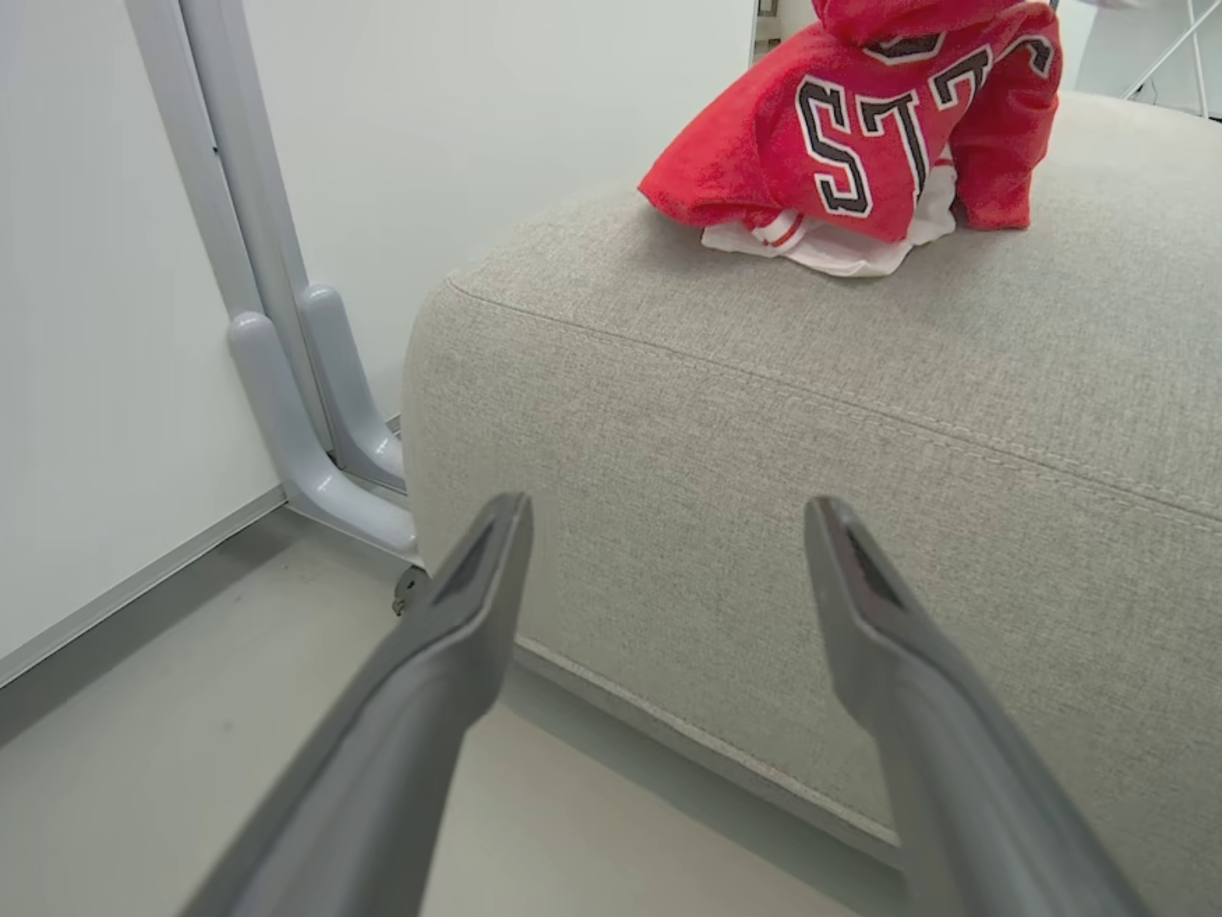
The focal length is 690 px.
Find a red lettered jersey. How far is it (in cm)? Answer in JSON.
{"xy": [857, 127], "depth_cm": 30.6}
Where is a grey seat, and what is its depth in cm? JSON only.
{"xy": [1009, 420], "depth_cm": 26.4}
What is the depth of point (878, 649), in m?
0.08
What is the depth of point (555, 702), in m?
0.54
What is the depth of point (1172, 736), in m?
0.24
